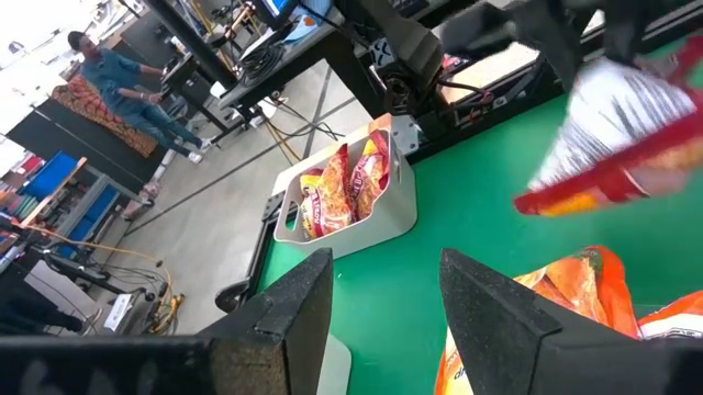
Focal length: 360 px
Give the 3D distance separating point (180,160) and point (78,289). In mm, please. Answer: ~2681 mm
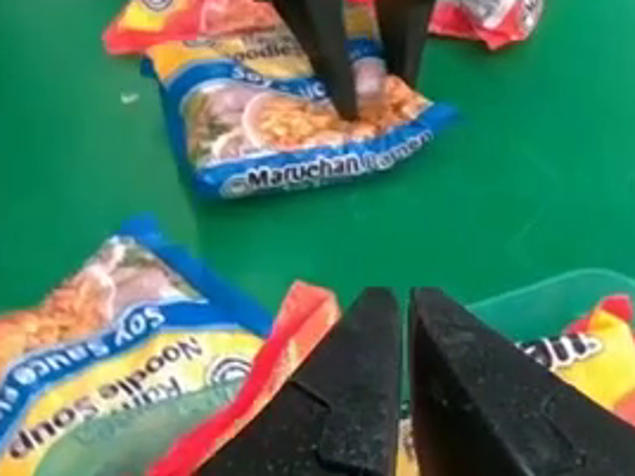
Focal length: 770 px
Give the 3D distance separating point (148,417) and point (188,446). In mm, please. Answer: ~40 mm
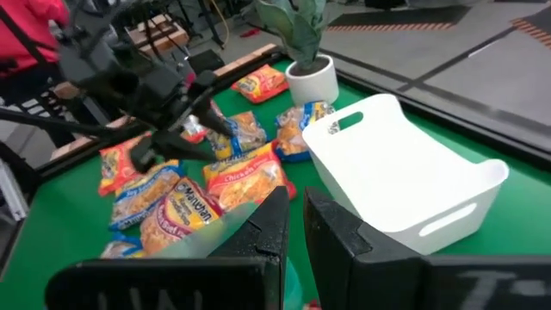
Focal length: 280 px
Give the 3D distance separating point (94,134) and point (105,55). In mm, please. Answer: ~455 mm
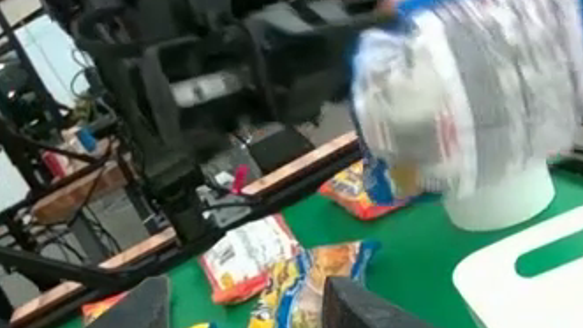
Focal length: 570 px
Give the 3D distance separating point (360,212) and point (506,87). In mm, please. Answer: ~439 mm
